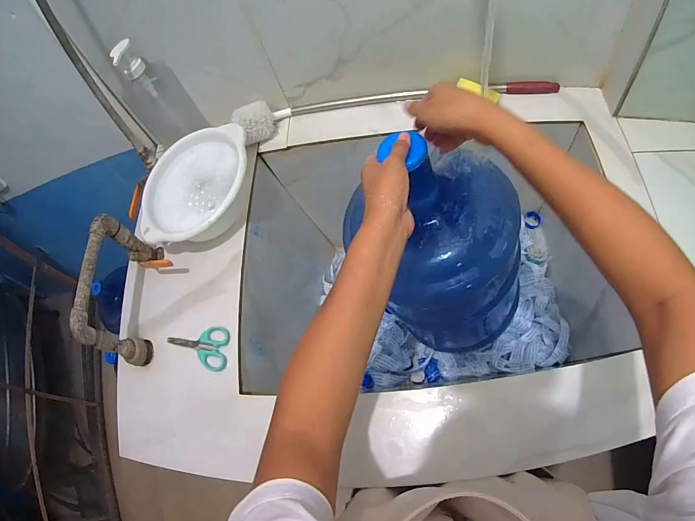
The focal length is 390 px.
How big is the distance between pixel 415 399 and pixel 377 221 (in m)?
0.242

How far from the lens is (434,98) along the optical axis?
0.352 metres

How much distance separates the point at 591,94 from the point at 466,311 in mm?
462

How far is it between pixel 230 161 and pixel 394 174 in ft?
1.111

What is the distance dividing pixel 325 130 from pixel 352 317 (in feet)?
1.284

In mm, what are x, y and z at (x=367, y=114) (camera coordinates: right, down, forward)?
(26, -247, 625)

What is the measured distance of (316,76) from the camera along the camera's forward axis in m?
0.607

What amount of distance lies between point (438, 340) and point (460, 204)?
38.0 cm

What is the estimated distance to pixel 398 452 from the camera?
444mm

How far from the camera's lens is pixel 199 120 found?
67.2 cm

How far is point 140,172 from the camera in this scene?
87.0 centimetres

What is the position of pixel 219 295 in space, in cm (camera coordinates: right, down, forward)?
(-20.3, 5.5, 58.7)

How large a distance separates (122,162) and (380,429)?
83.7cm

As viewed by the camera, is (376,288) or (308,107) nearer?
(376,288)

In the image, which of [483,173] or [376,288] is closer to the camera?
[376,288]

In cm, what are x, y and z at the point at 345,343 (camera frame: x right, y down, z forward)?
(-0.3, 7.3, 33.8)

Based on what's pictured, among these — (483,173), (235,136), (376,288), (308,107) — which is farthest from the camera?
(308,107)

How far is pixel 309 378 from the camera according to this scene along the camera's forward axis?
0.327 meters

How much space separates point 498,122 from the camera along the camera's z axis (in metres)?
0.294

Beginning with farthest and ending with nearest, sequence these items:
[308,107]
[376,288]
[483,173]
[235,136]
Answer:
[308,107] > [235,136] > [483,173] > [376,288]

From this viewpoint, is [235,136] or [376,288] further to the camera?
[235,136]

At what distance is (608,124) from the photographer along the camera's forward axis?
528 mm

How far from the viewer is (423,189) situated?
18.71 inches
